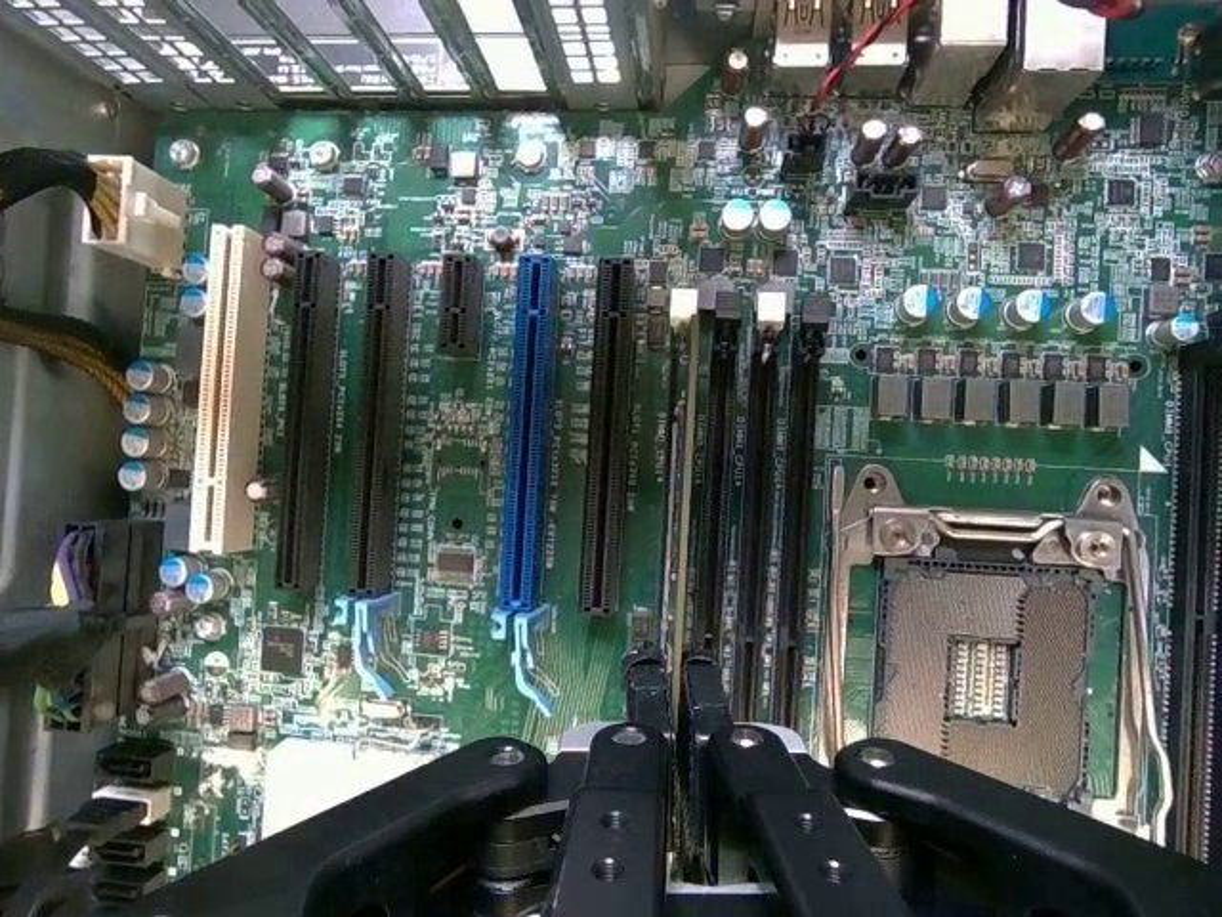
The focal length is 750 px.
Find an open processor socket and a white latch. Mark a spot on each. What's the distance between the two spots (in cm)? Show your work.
Open processor socket: pixel (974, 660), depth ~ 18.4 cm
White latch: pixel (680, 302), depth ~ 17.7 cm
Difference across the image ~ 11.3 cm
Depth difference = 18.4 - 17.7 = 0.7 cm
Total distance = sqrt(difference across the image**2 + depth difference**2) = sqrt(11.3**2 + 0.7**2) = 11.3 cm
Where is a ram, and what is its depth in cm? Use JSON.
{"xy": [673, 497], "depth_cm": 19.1}
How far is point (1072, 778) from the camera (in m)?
0.180
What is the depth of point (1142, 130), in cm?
18.4
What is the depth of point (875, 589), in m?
0.187
